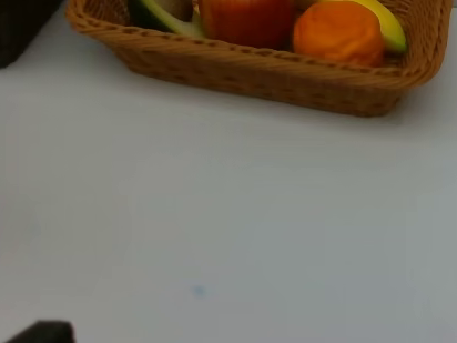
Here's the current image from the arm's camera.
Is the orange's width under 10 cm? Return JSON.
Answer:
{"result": true}
